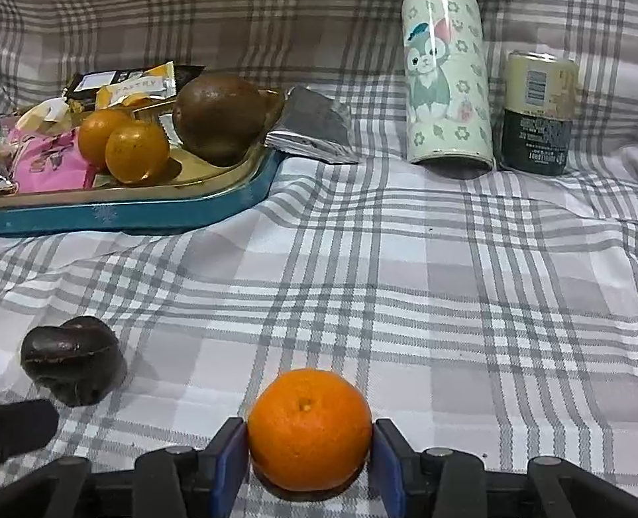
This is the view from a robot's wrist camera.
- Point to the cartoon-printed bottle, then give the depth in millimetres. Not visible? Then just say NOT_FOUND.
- (x=447, y=73), 329 millimeters
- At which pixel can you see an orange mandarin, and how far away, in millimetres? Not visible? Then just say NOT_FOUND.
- (x=309, y=438), 121 millimeters
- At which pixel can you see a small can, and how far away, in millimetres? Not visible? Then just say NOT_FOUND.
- (x=540, y=113), 331 millimeters
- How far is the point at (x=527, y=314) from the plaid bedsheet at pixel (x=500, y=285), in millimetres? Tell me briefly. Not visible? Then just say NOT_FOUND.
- Looks like 23 millimeters.
